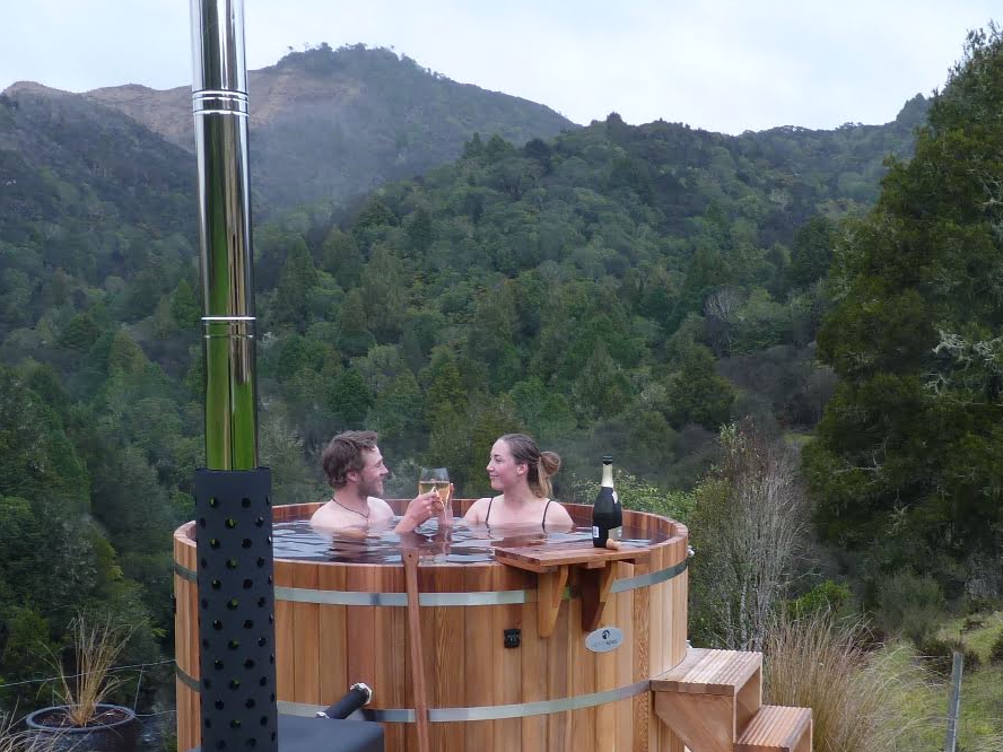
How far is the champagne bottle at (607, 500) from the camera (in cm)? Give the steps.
Opposite edges: (606, 454), (606, 546)
Real span ~ 30.1 cm
Span in pixels = 546 - 454 = 92 px
Focal length ~ 1260 px
Distance = focal length * real span / span in pixels = 1260 * 30.1 / 92 = 412.2 cm
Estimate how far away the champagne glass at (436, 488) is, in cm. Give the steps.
Opposite edges: (443, 467), (443, 518)
Real span ~ 20.2 cm
Span in pixels = 518 - 467 = 51 px
Distance = focal length * real span / span in pixels = 1260 * 20.2 / 51 = 499.1 cm
